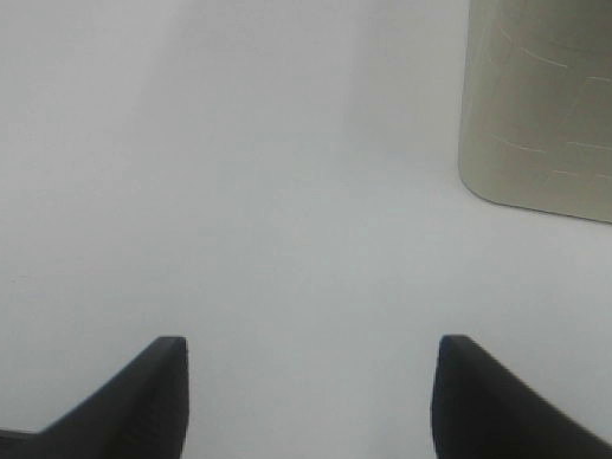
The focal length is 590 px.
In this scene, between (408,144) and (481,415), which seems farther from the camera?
(408,144)

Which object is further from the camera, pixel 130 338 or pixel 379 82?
pixel 379 82

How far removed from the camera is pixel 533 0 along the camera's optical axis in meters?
0.281

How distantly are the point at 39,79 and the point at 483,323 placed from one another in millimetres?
365

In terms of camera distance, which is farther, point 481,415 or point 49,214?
point 49,214

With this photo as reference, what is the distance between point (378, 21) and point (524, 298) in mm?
271

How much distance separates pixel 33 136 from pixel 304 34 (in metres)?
0.226

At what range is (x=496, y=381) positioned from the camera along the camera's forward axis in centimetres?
9.7

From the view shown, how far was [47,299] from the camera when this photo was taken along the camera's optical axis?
0.357m

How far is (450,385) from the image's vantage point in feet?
0.360

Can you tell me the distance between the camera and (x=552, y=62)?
0.978ft

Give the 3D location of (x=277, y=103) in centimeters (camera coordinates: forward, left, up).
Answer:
(45.1, 2.2, 9.6)

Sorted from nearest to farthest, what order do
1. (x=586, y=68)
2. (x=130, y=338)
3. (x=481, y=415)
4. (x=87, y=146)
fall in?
(x=481, y=415)
(x=586, y=68)
(x=130, y=338)
(x=87, y=146)

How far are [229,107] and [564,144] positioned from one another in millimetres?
236

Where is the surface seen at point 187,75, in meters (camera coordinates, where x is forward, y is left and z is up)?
(0.463, 0.092, 0.121)

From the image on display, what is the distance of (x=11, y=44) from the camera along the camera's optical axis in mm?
472

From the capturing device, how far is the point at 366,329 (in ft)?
1.161

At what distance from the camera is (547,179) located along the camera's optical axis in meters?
0.372

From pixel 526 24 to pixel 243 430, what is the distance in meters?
0.254

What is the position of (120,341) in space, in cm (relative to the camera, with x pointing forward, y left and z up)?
(34.4, 10.7, -6.4)

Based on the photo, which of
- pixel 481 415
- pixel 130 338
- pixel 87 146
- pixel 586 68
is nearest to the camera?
pixel 481 415

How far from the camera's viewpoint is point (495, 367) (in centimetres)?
10.0

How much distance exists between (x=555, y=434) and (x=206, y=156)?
0.364 m
